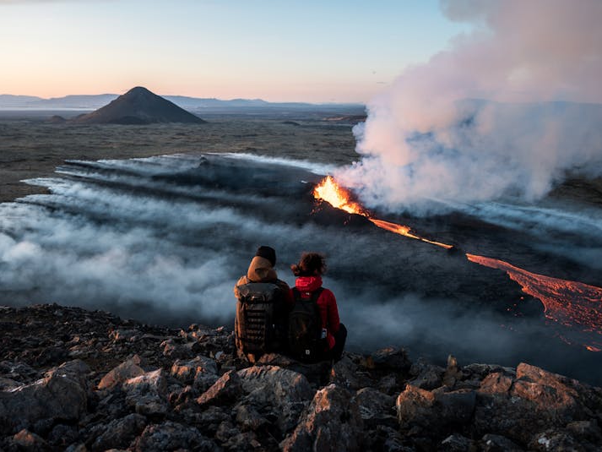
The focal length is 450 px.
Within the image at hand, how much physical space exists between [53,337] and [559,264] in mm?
16341

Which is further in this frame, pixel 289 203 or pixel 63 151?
pixel 63 151

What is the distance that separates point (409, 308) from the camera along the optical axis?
13.0 meters

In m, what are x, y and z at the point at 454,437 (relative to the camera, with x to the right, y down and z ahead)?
(1.54, 2.11, 4.52)

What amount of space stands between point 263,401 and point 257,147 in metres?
52.7

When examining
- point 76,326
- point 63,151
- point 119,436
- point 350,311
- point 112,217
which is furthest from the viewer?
point 63,151

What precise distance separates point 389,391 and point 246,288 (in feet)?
8.54

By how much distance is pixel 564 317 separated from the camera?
12.7 m

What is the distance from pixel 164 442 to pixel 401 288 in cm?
1111

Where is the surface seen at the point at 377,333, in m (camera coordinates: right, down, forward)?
(1.99, 2.79, 11.70)

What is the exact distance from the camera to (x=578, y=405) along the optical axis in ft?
15.8

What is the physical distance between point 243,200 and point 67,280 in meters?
12.1

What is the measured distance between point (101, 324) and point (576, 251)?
17373 millimetres

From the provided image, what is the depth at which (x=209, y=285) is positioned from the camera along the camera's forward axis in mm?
14073

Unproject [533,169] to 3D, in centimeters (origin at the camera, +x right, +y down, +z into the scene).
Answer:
(1858, -453, 3632)

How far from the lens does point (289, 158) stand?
45453 mm

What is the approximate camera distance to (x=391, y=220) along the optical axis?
21349 mm

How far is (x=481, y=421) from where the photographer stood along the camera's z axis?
15.8 feet

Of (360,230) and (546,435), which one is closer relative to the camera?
(546,435)

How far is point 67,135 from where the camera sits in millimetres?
66867

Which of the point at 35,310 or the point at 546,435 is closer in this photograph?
the point at 546,435

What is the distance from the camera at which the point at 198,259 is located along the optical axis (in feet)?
53.5

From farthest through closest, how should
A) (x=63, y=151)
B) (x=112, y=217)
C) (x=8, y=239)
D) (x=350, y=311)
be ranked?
(x=63, y=151) → (x=112, y=217) → (x=8, y=239) → (x=350, y=311)
